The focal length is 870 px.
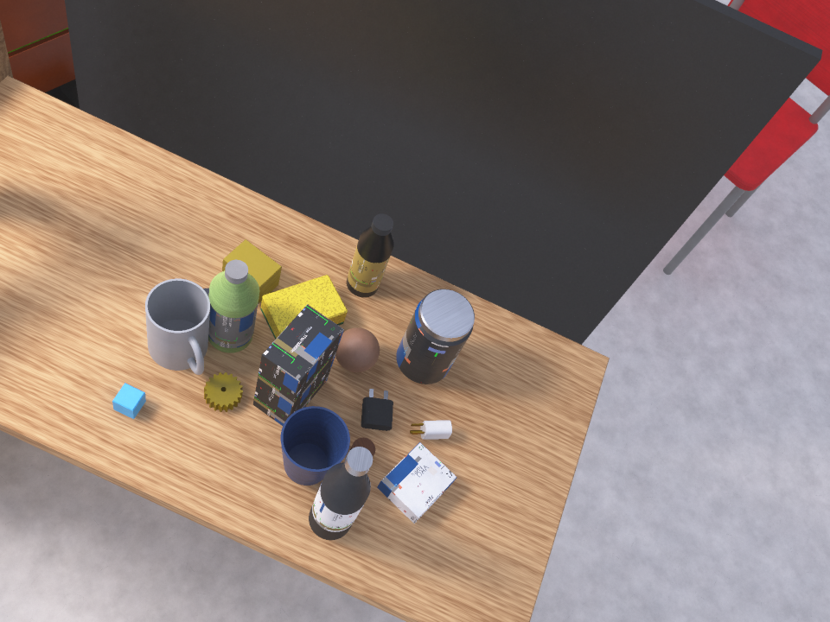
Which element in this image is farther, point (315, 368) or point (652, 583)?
point (652, 583)

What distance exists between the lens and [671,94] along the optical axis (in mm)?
1228

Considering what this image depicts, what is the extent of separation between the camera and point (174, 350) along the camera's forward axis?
1192 mm

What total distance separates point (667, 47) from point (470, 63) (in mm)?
294

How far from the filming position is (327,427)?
1190 mm

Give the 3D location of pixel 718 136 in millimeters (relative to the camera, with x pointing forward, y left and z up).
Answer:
(1254, -438, 251)

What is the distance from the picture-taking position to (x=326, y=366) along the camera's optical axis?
47.75 inches

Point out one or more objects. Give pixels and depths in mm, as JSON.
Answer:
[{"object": "sponge", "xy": [295, 300], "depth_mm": 1303}, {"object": "bottle", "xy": [341, 495], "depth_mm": 1043}]

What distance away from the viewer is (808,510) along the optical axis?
94.40 inches

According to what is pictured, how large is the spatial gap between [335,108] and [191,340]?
0.536 meters

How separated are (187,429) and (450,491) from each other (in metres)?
0.382

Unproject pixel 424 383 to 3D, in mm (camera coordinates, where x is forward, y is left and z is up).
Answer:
(1319, -14, -111)

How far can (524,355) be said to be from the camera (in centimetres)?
139.4

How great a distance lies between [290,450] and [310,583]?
888 millimetres

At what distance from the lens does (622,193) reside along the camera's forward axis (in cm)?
140.7

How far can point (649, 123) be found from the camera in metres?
1.279

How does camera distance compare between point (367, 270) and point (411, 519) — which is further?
point (367, 270)

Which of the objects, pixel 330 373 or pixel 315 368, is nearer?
pixel 315 368
